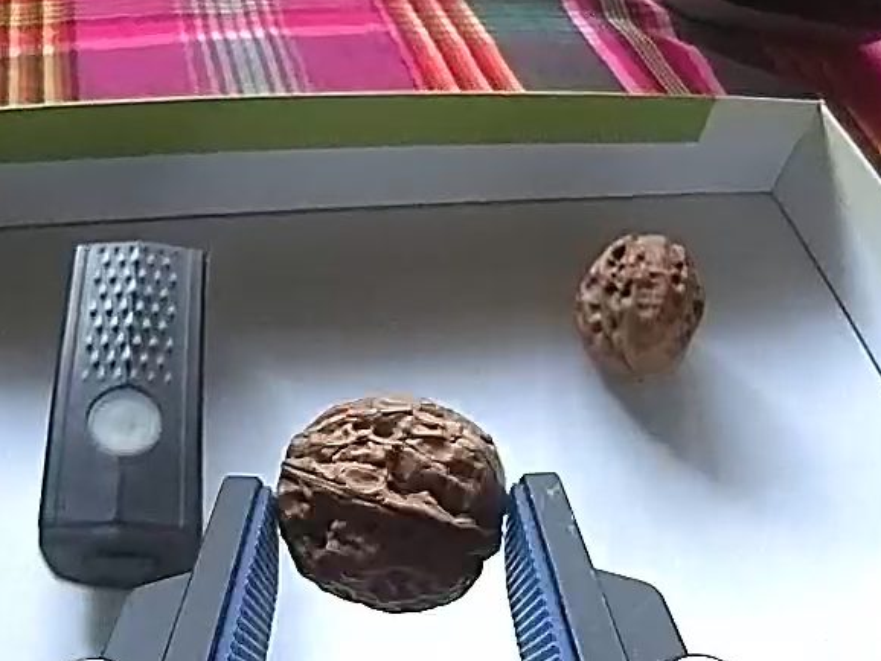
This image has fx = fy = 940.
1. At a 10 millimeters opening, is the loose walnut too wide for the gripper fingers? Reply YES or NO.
YES
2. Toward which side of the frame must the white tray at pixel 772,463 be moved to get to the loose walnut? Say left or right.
left
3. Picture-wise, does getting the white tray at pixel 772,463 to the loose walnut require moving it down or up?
up
